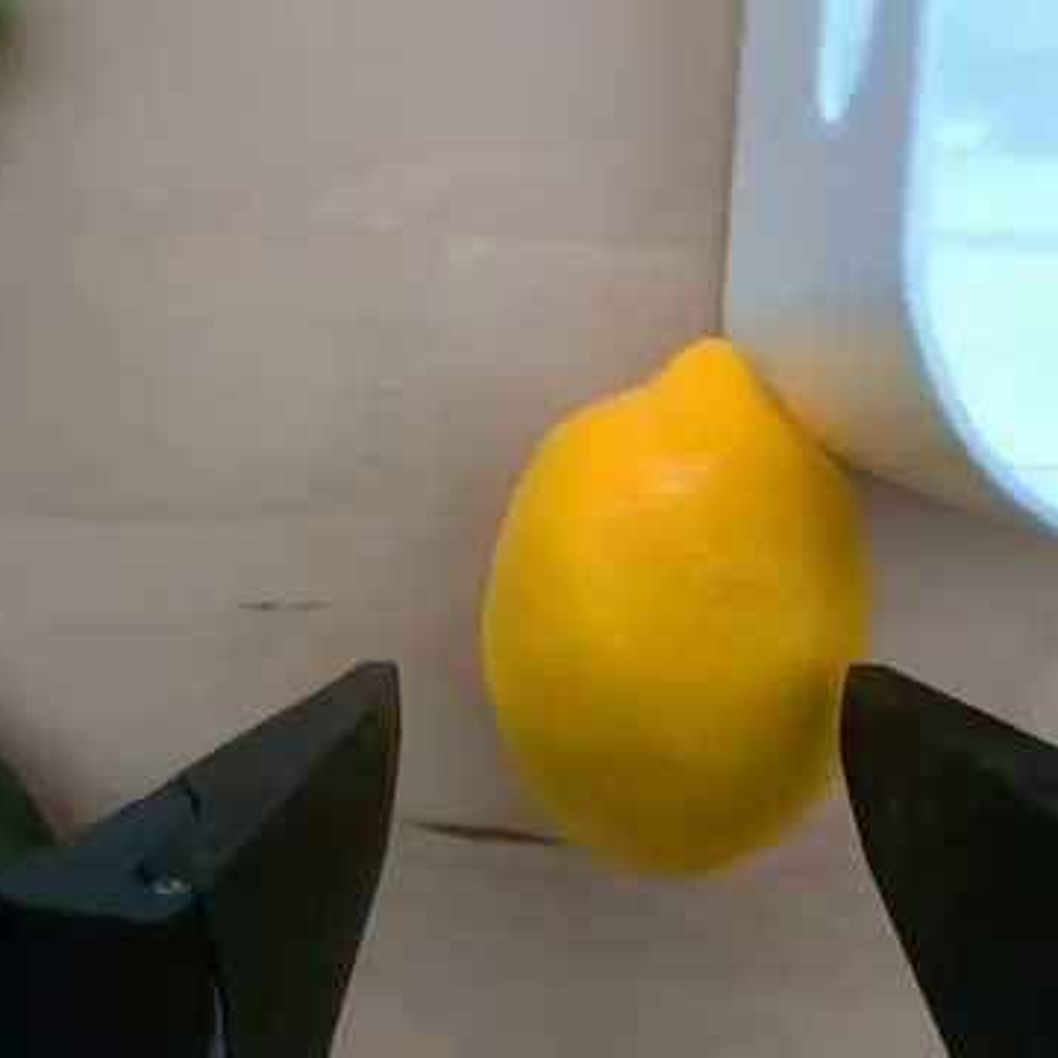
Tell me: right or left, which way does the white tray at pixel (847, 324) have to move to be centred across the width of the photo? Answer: left
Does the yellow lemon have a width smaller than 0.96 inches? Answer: no
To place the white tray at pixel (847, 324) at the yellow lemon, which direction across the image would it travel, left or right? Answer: left
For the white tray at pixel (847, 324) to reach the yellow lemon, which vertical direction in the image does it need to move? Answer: down
